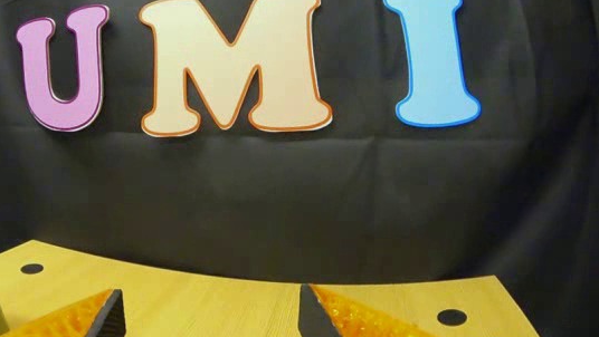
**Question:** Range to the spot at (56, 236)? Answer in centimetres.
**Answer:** approximately 73.9 centimetres

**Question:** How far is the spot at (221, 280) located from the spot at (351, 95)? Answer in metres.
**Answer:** approximately 0.500 metres

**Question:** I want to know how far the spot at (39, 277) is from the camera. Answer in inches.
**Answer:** approximately 23.0 inches

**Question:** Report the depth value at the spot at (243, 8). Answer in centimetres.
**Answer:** approximately 62.0 centimetres

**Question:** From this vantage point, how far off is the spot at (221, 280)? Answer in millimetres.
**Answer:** approximately 711 millimetres

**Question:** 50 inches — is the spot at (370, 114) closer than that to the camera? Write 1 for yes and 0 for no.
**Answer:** 1

